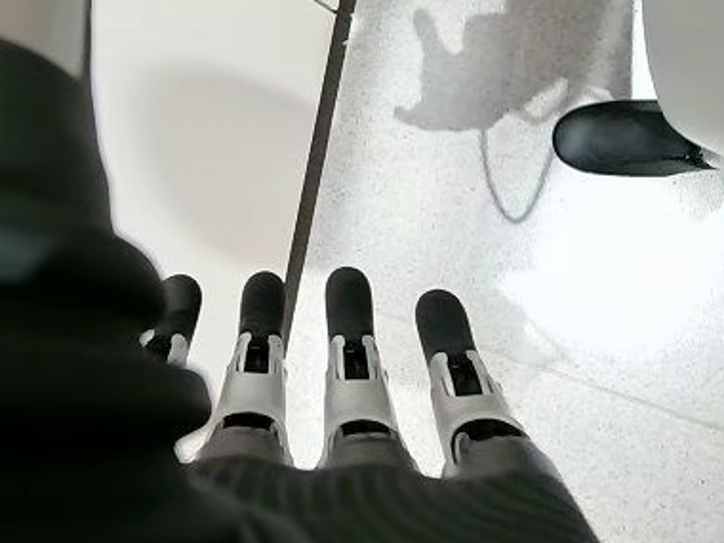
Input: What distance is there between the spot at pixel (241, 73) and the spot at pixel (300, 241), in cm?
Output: About 25.3 centimetres, straight-line.
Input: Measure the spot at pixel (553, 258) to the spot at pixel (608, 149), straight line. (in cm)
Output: ~11.8 centimetres
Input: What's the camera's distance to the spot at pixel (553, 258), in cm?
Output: It's about 62.9 centimetres away.
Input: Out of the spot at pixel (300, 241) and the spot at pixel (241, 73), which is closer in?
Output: The spot at pixel (241, 73).
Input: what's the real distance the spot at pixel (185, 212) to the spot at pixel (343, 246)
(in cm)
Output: They're about 26.8 centimetres apart.
